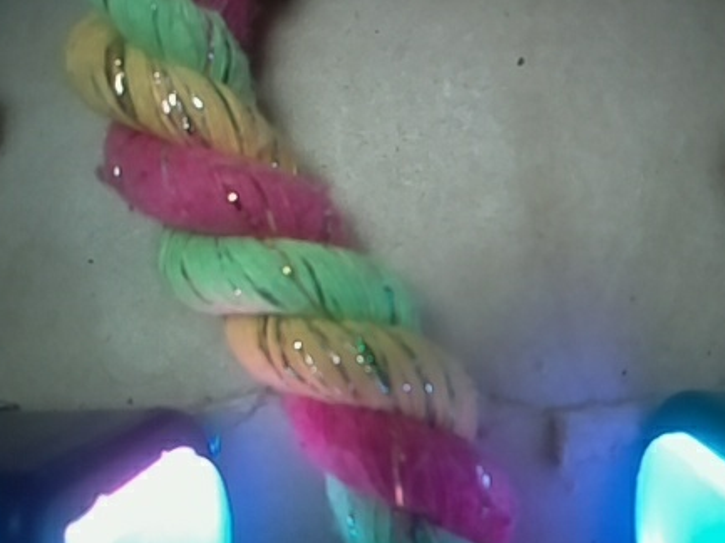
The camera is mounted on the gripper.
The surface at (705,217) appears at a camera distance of 4 in.
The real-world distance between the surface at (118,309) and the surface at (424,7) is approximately 3 in.
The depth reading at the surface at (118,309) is 4 in.
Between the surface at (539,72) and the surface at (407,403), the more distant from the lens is the surface at (539,72).
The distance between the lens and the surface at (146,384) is 4 in.
